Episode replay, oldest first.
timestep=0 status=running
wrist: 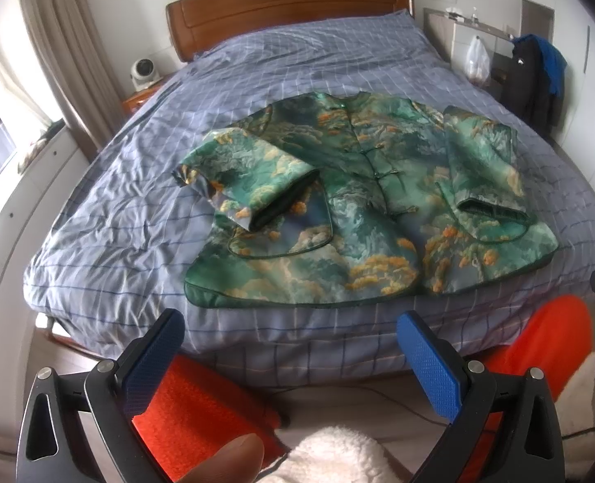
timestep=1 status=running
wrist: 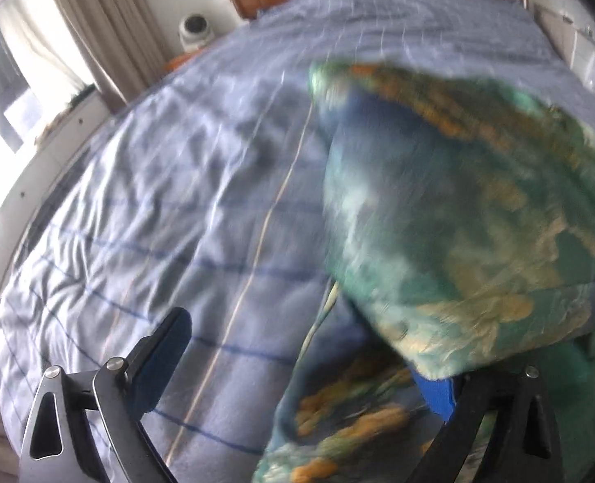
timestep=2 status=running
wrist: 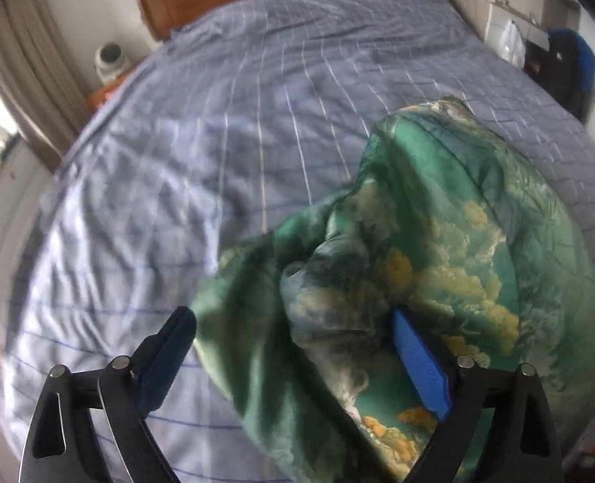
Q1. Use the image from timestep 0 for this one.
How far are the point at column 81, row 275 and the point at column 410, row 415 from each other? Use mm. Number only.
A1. 919

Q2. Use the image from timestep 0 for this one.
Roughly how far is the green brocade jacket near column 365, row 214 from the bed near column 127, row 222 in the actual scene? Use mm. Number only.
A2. 454

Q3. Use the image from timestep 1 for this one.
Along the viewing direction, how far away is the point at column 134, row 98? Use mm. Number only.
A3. 1284

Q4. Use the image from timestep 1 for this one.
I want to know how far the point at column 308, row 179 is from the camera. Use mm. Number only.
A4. 180

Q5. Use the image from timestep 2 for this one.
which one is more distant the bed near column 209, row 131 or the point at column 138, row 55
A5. point at column 138, row 55

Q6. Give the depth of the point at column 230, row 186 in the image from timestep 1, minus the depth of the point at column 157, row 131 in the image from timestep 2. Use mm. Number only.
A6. -181

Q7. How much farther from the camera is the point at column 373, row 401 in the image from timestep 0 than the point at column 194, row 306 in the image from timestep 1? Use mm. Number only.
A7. 488

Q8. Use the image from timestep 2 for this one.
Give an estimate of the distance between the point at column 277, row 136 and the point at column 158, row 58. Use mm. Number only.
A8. 959

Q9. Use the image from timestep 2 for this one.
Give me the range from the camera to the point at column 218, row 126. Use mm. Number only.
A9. 343

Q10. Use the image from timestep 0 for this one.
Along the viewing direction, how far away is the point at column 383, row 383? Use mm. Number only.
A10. 659

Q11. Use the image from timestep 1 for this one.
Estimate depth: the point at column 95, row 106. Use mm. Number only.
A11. 1125

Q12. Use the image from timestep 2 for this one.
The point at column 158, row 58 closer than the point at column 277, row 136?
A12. no

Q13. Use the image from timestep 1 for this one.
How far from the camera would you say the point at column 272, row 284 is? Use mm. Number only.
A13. 140

